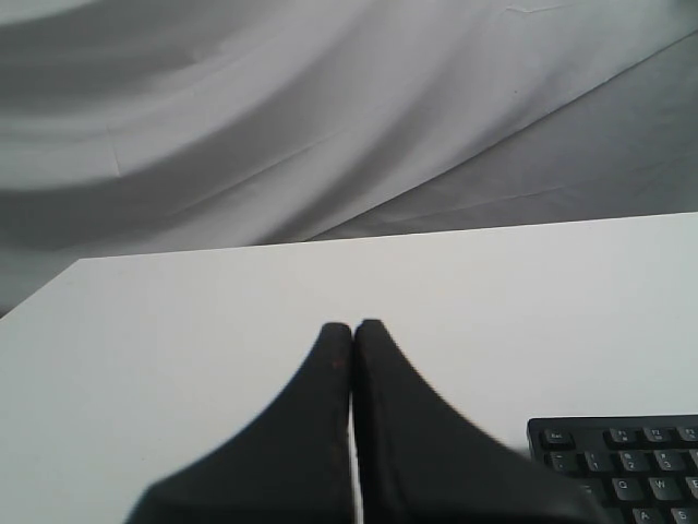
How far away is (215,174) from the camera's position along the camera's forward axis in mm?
1150

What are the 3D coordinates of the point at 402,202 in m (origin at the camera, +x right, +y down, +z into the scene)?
(0.124, -0.078, 1.189)

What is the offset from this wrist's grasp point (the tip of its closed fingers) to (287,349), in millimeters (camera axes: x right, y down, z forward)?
(-56, 69, 365)

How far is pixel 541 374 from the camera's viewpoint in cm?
40.5

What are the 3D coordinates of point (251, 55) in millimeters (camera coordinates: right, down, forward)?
(-186, -356, 1052)

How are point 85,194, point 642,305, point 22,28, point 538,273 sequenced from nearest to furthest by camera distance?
point 642,305 → point 538,273 → point 22,28 → point 85,194

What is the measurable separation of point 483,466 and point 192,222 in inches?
46.82

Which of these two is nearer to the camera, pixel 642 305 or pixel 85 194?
pixel 642 305

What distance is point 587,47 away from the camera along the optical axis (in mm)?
1017

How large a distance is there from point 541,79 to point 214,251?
736 millimetres

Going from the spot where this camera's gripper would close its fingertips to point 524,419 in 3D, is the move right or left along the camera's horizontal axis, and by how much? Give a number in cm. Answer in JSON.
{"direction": "right", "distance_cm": 11.9}

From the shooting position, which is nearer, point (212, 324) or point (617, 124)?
point (212, 324)

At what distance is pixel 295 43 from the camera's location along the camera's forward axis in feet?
3.42

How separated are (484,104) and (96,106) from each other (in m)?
0.78

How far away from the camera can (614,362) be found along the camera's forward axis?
0.41 meters

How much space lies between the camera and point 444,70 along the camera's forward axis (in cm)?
105.3

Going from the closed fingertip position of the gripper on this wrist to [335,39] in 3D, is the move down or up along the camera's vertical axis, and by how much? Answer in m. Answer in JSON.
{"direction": "up", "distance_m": 0.411}

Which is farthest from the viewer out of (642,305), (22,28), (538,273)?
(22,28)

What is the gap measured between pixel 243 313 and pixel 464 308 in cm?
22.0

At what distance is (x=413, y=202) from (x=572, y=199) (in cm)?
33.4

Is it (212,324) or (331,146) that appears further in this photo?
(331,146)

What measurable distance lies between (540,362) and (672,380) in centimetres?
8.7

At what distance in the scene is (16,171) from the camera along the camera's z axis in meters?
1.12

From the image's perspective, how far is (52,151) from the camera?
1.12 m

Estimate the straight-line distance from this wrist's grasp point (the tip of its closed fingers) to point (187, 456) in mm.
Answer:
313

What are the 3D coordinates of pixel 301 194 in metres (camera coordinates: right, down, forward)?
(-0.100, -0.094, 1.177)

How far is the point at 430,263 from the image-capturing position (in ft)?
1.91
